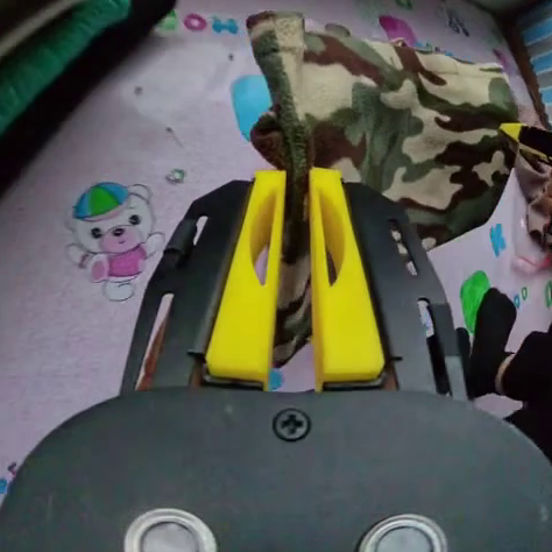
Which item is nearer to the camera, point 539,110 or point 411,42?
point 411,42

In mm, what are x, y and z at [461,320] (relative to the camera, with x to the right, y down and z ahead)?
(410, 122, 680)

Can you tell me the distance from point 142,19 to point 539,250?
4.053 ft

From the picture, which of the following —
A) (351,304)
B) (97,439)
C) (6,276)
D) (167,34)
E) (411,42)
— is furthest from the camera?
(411,42)

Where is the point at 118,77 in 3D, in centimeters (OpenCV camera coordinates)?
(-24.0, -27.8, 38.8)

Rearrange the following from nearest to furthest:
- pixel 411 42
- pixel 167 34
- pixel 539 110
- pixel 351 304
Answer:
pixel 351 304 < pixel 167 34 < pixel 411 42 < pixel 539 110

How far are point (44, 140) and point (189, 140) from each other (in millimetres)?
210

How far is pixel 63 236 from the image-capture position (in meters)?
0.37

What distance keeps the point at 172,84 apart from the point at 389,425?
51.3cm

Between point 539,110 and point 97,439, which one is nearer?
point 97,439

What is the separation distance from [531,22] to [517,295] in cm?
120.3

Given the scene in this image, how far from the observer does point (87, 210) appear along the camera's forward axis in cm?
38.6

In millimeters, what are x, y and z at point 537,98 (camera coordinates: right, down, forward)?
(1144, -666, 987)

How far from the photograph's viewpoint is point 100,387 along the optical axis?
0.39 m

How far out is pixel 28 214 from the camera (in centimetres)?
35.3

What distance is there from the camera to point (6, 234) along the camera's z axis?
1.121ft

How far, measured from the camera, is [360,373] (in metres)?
0.07

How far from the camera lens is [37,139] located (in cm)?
34.4

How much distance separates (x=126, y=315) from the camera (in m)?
0.41

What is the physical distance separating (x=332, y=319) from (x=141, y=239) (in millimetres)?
391

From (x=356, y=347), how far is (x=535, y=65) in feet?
5.39

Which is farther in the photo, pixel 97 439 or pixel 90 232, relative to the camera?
pixel 90 232

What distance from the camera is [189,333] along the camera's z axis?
0.246 ft
